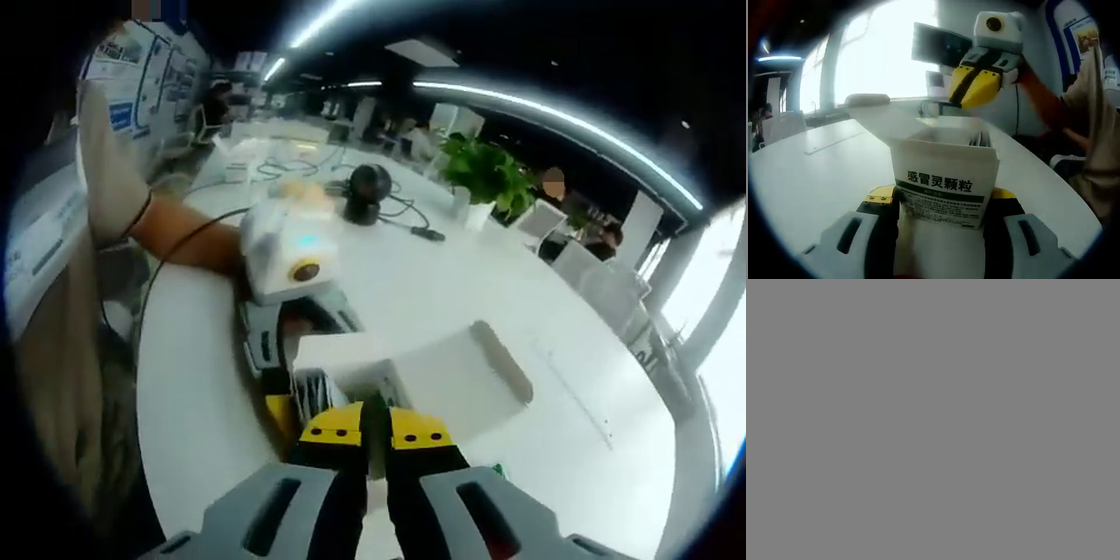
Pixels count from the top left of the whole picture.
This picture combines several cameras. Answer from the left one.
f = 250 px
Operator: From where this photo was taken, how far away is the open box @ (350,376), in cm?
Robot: approximately 17.4cm
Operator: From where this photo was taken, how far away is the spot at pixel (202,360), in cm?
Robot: approximately 19.1cm
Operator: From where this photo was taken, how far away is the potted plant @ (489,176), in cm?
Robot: approximately 64.2cm
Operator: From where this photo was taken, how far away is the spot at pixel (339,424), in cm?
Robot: approximately 8.5cm
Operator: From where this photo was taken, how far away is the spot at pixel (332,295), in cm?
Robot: approximately 24.0cm
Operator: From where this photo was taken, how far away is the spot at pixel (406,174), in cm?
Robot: approximately 129.9cm
